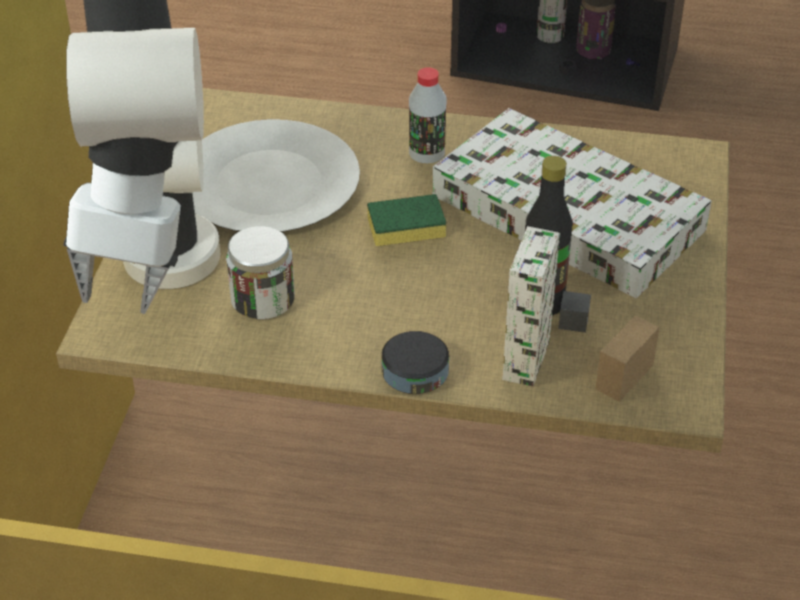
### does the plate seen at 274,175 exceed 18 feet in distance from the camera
no

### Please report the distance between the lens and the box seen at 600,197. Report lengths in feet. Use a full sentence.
The estimated depth of the box seen at 600,197 from the camera is 6.6 feet.

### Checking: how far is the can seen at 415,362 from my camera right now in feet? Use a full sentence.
The can seen at 415,362 is at a depth of 6.0 feet.

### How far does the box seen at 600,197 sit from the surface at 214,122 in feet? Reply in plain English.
Straight-line distance, the surface at 214,122 to the box seen at 600,197: 2.0 feet.

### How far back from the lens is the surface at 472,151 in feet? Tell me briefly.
The scene depth at the surface at 472,151 is 6.9 feet.

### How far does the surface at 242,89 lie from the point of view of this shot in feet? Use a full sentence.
In camera coordinates, the surface at 242,89 has a depth of 11.8 feet.

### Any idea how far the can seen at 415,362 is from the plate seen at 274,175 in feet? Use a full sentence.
The straight-line distance between the can seen at 415,362 and the plate seen at 274,175 is 1.5 feet.

